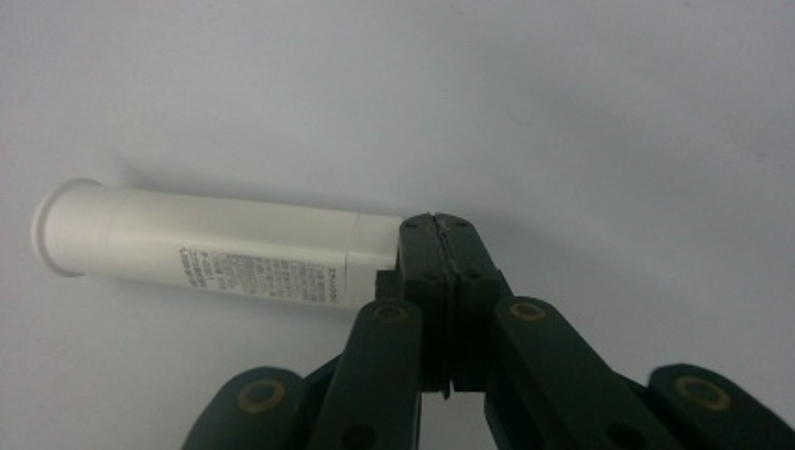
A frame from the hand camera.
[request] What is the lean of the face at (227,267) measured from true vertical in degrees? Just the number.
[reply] 61
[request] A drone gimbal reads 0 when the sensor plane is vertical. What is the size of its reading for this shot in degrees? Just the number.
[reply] 85
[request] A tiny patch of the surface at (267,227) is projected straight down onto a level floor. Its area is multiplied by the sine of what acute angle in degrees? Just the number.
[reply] 53
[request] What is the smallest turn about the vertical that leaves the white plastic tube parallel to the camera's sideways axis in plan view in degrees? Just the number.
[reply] 6
